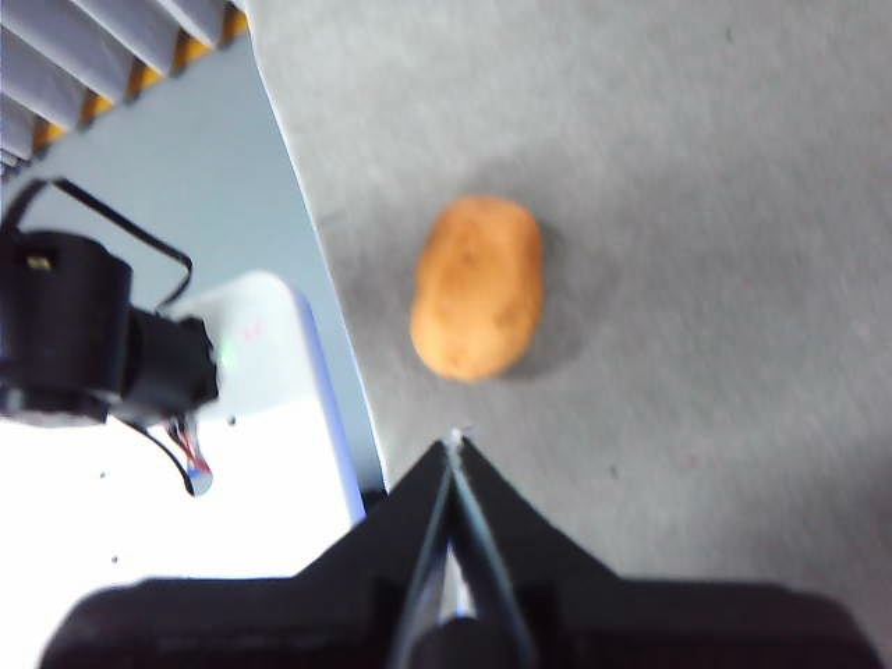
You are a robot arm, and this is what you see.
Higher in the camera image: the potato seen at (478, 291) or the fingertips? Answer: The potato seen at (478, 291)
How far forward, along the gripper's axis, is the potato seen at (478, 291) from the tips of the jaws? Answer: ~15.5 cm
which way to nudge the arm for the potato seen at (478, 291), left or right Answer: Right
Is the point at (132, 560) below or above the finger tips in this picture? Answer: Below
